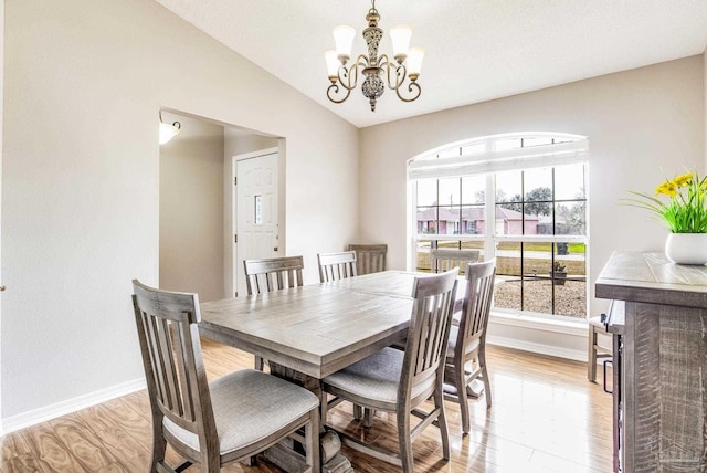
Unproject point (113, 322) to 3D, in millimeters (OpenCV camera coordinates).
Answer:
(-1761, 627, 2555)

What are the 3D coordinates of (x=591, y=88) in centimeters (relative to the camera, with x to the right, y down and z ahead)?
(208, -129, 305)

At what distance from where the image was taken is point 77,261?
2.38m

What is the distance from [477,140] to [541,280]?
5.15 feet

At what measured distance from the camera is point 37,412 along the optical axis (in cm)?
221

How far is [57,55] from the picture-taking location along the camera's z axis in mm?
2273

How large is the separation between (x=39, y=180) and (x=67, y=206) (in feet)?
0.69

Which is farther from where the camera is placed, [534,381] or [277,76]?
[277,76]

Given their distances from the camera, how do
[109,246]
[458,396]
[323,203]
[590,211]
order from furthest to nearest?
[323,203]
[590,211]
[109,246]
[458,396]

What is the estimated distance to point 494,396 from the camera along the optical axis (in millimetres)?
2508

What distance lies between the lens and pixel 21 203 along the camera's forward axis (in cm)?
215

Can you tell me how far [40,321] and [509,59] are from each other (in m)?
3.92

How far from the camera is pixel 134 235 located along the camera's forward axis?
2.66 meters

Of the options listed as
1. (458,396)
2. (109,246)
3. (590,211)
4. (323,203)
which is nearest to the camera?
(458,396)

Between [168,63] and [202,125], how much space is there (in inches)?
77.0

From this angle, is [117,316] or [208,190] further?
[208,190]

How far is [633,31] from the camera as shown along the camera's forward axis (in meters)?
2.44

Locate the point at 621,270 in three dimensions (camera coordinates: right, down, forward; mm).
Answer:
(843, 106, 1098)

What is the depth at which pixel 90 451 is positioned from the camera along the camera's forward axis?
6.28ft

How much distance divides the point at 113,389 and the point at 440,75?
3.71 meters

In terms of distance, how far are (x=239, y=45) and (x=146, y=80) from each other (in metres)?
0.91

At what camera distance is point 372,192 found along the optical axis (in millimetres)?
4512

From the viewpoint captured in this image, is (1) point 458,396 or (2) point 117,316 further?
(2) point 117,316
